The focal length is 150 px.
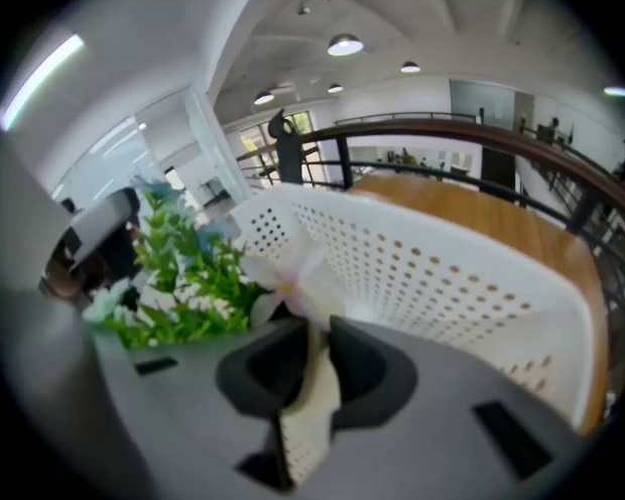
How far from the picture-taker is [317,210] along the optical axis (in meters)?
0.181

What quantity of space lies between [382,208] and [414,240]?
0.034m

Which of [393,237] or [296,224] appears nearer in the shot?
[393,237]

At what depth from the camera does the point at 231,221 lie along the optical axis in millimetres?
203

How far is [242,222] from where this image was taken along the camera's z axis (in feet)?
0.675

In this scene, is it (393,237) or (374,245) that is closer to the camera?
(393,237)

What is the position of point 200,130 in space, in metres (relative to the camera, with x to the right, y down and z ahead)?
(-1.816, -1.874, 1.690)

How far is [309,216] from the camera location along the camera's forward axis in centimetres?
20.5

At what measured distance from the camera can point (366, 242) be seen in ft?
0.479

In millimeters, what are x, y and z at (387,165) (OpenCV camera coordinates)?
(422, -474, 726)

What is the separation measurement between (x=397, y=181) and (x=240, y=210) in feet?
2.021

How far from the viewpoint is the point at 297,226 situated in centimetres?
25.1

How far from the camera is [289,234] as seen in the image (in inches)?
9.84

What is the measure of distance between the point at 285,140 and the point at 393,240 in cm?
101.8

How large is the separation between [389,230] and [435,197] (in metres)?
0.502

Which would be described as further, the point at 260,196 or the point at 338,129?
the point at 338,129

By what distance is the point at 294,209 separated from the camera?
229 mm
